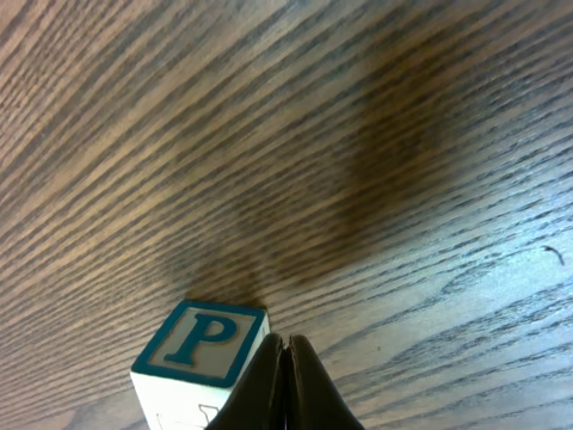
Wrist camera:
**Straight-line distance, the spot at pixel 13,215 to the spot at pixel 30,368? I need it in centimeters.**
8.4 cm

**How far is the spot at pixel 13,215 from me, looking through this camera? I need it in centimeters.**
13.0 cm

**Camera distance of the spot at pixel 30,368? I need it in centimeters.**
17.2 cm

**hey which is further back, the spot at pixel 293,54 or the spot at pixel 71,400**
The spot at pixel 71,400

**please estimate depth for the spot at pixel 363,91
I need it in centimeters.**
8.3 cm

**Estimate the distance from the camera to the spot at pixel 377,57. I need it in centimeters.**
7.9 cm

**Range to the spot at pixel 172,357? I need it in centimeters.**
10.5 cm

